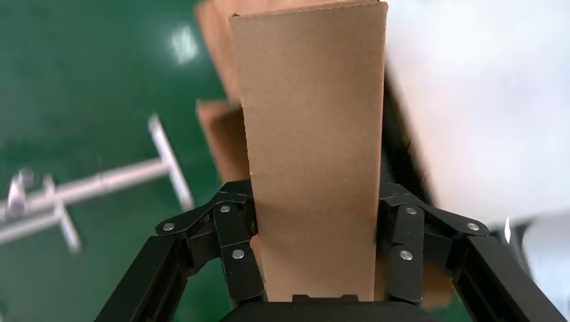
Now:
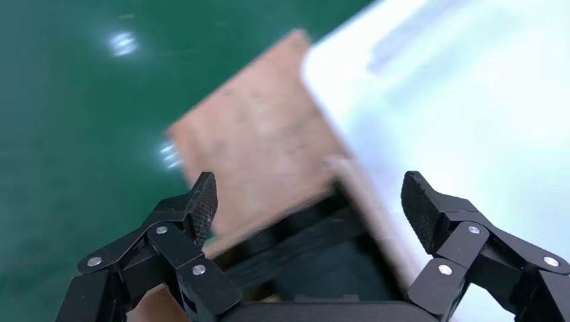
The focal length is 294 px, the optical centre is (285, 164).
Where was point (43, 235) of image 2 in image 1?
[132, 74]
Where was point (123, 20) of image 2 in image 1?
out of view
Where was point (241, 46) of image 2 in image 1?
out of view
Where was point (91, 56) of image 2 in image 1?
out of view
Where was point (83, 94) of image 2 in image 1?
out of view
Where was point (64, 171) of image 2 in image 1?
[150, 20]
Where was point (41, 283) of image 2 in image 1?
[130, 112]
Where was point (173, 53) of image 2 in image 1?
out of view
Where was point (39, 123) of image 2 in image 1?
out of view
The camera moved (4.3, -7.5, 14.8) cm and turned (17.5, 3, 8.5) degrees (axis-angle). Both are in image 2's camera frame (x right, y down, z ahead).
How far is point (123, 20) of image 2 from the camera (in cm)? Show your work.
Match in image 1: out of view, so can't triangulate
Depth by eye ≈ 48.2 cm
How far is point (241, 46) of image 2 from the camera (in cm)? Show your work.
Match in image 1: out of view, so can't triangulate
Depth by eye ≈ 44.1 cm
